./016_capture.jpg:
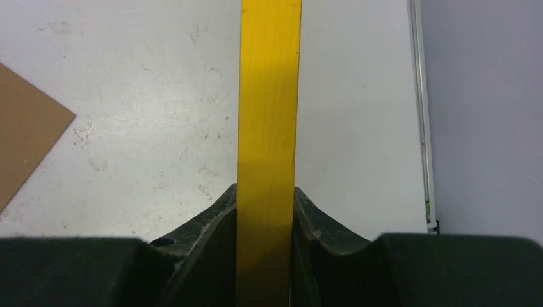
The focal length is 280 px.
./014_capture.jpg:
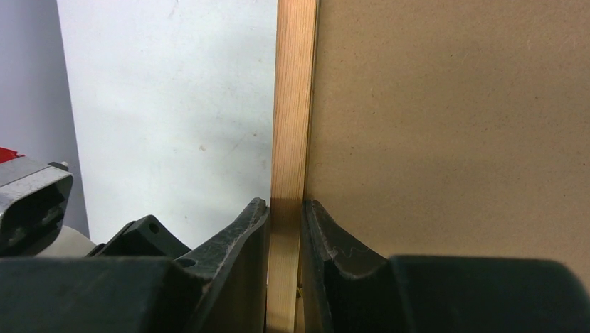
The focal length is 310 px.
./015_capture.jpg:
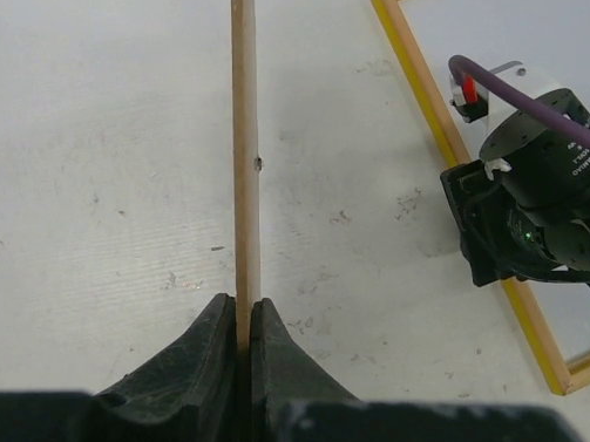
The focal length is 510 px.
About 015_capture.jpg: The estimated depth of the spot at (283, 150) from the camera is 50.6 cm.
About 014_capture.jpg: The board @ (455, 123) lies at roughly 13.5 cm from the camera.
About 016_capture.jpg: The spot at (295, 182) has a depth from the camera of 44.5 cm.
